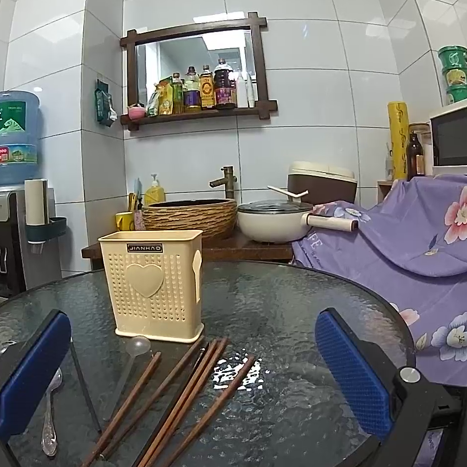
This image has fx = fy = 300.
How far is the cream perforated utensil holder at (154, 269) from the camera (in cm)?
44.3
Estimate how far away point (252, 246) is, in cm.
102.1
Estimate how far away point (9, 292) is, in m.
1.03
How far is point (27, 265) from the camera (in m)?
1.04
